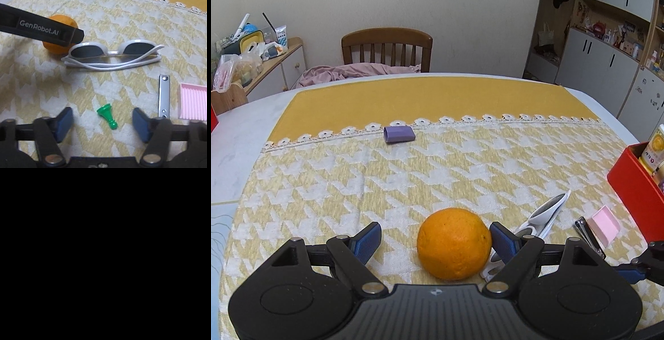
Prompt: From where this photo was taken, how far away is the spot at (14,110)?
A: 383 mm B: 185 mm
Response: B

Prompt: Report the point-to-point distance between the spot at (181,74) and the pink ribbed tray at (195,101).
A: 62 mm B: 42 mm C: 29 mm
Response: B

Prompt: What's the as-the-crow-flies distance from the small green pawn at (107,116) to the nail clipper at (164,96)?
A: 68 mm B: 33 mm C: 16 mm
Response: A

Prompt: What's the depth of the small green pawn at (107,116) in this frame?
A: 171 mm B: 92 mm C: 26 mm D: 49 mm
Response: A

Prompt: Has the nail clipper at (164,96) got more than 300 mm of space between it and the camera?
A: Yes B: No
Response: B

